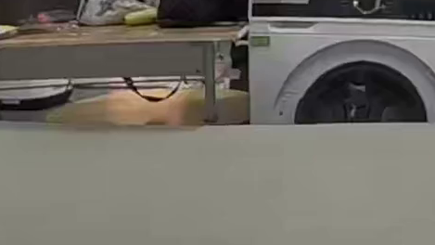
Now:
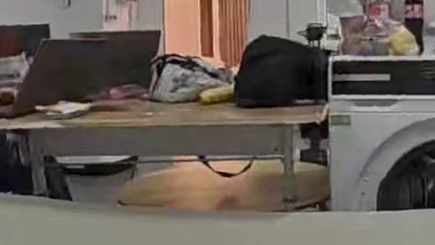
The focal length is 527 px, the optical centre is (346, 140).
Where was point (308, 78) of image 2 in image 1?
[229, 0]
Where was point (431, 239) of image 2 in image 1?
[334, 147]
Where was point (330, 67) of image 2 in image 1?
out of view
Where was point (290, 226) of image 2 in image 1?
[202, 137]
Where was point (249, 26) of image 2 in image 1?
out of view
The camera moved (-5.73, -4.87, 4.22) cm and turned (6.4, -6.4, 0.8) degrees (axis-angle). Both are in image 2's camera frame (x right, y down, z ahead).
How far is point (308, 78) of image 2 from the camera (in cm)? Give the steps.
In image 1: (229, 0)
Lens distortion: too large to triangulate
Estimated depth: about 125.7 cm
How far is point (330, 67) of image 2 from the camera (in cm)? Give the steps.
In image 1: out of view, so can't triangulate
Estimated depth: about 127.2 cm
